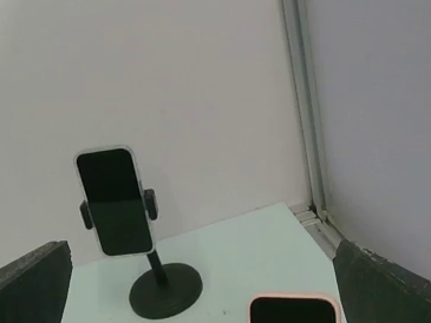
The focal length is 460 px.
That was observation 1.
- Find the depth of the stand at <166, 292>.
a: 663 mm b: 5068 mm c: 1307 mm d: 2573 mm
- a
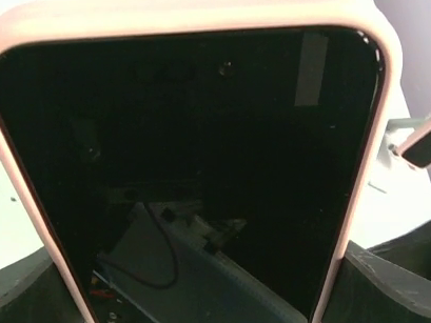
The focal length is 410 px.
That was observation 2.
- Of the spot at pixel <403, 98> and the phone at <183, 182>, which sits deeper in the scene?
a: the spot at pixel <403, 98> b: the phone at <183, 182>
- a
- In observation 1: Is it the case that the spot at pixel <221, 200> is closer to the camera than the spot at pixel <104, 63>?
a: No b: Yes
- a
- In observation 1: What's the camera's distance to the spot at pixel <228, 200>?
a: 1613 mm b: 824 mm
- b
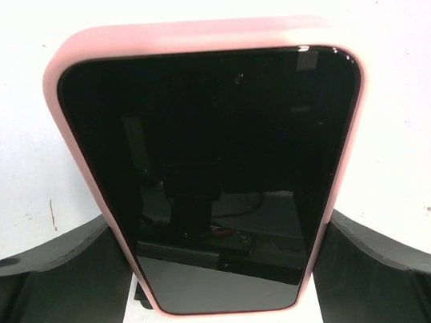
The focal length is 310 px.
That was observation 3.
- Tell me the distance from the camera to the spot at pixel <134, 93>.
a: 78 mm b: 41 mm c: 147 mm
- a
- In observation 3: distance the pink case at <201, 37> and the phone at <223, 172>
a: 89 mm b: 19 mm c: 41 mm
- c
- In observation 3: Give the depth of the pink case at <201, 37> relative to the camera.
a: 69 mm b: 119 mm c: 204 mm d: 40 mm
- a
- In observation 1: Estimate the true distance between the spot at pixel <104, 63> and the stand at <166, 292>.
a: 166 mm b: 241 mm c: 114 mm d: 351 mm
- d
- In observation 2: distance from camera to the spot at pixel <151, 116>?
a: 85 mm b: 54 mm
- a
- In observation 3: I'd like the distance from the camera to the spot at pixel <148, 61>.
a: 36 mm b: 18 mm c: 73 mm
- c
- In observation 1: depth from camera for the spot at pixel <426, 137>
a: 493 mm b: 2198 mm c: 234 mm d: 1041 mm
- a
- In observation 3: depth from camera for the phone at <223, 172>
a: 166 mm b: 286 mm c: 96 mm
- c
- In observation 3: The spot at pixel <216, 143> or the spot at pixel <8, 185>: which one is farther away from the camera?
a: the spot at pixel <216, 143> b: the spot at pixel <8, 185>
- b
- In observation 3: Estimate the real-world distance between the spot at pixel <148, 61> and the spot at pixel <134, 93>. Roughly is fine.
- 9 mm
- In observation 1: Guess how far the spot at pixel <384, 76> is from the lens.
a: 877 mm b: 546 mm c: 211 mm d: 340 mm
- b
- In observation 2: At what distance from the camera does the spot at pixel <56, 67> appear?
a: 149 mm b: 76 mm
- b
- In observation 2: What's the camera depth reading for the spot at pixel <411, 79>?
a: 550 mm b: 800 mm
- b
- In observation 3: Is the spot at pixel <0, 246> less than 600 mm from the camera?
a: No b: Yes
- b
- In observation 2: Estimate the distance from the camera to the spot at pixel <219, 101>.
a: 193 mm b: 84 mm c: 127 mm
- b
